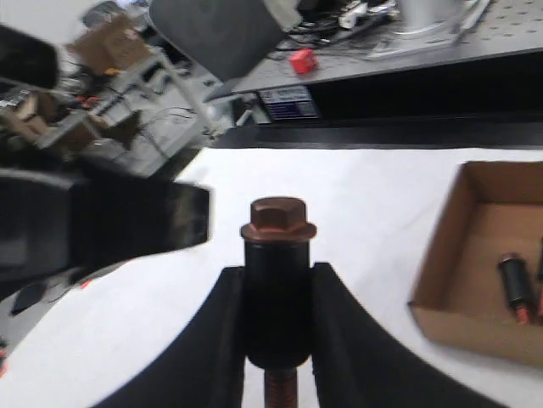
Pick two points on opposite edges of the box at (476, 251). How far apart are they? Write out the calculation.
Physical span ≈ 16.5 cm
Edges: (476, 162), (476, 351)
Span in the image = 351 − 162 = 189 px
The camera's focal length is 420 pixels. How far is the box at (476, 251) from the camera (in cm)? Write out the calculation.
Depth = focal length × physical span ÷ span in the image = 420 × 16.5 ÷ 189 = 36.7 cm
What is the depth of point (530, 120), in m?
0.465
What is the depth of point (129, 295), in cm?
58.7
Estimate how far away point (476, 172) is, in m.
0.385
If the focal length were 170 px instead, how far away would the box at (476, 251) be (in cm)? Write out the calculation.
Depth = focal length × physical span ÷ span in the image = 170 × 16.5 ÷ 189 = 14.8 cm
